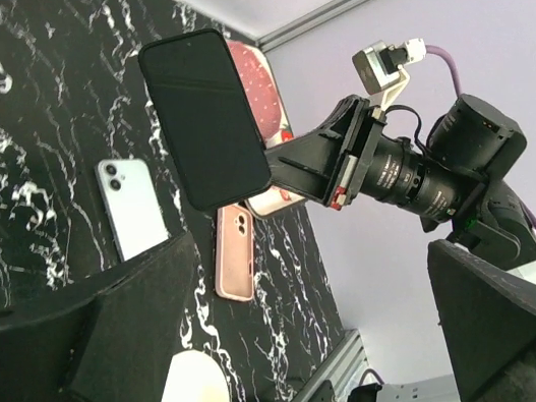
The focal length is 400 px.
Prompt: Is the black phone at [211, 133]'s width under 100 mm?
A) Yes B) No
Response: A)

